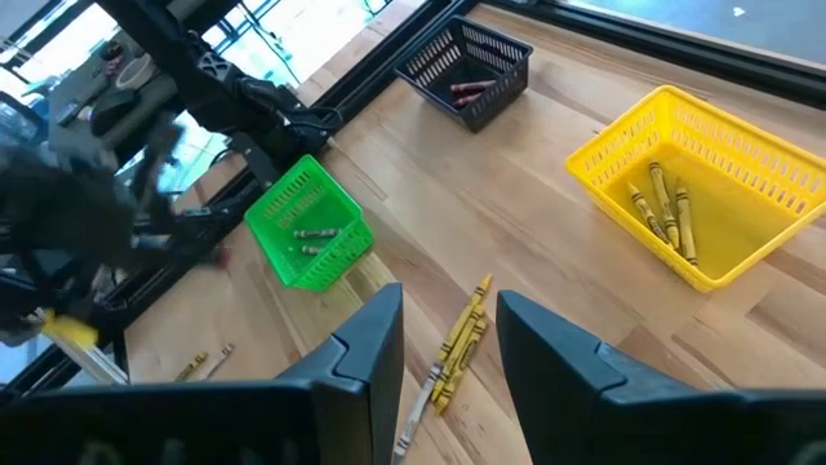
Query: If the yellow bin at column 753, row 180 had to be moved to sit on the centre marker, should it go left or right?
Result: left
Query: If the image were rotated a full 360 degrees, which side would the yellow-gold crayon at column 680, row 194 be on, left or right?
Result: right
